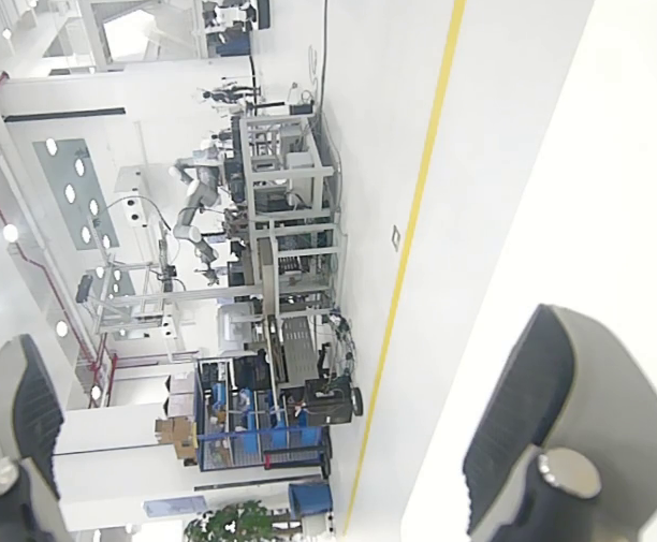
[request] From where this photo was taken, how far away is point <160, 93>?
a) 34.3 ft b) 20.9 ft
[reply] b
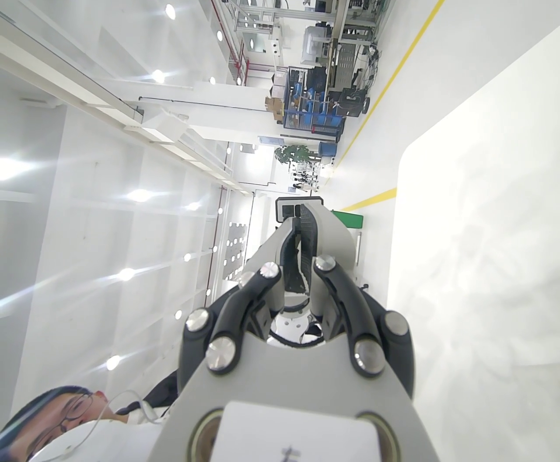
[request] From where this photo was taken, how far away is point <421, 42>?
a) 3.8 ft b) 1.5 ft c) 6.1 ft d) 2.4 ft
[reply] c
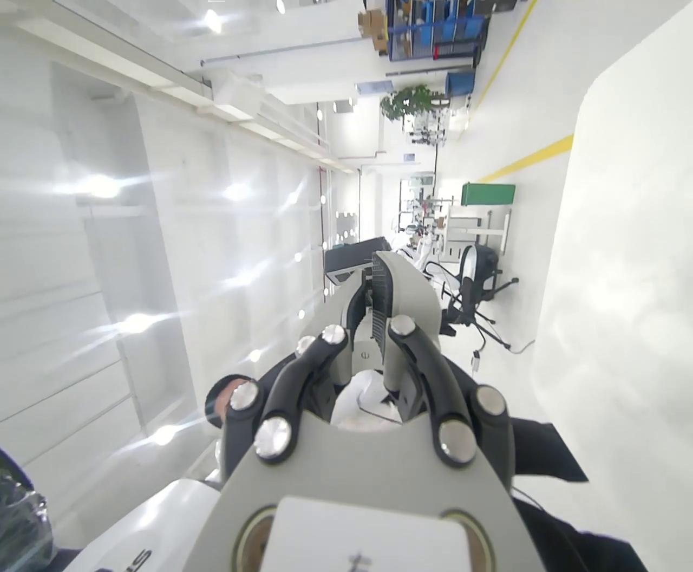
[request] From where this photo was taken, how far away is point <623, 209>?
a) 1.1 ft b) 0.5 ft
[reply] a
